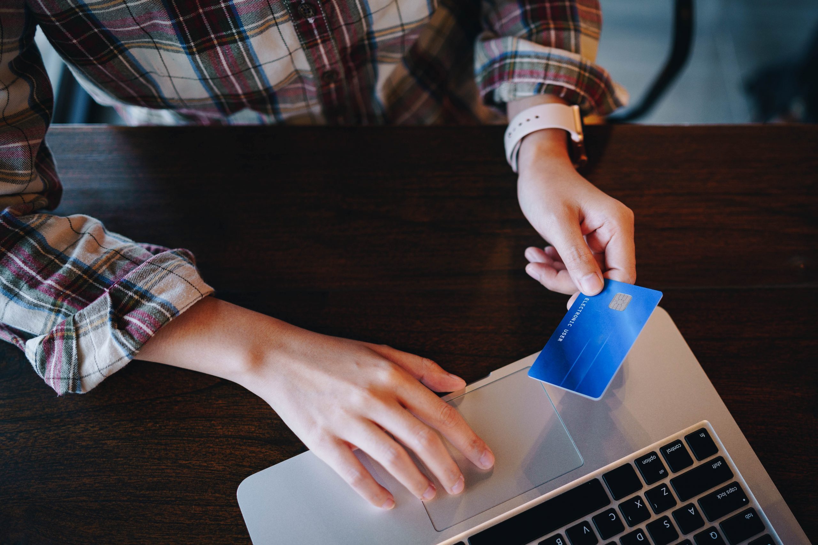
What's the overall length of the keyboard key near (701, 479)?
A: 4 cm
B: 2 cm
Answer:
A
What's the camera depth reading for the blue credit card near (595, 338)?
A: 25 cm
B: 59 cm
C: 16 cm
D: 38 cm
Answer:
D
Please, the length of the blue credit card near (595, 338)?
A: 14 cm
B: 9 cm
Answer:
B
